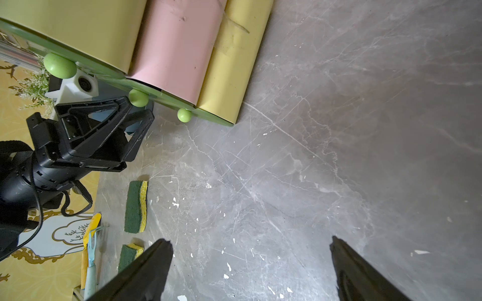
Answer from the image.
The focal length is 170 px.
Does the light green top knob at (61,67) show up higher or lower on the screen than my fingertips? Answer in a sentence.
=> The light green top knob at (61,67) is higher in the camera image.
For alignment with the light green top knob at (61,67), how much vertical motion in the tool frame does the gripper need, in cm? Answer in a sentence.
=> According to the wrist camera, the light green top knob at (61,67) sits relative to the claw's center line at 8.3 cm up.
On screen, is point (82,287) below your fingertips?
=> Yes.
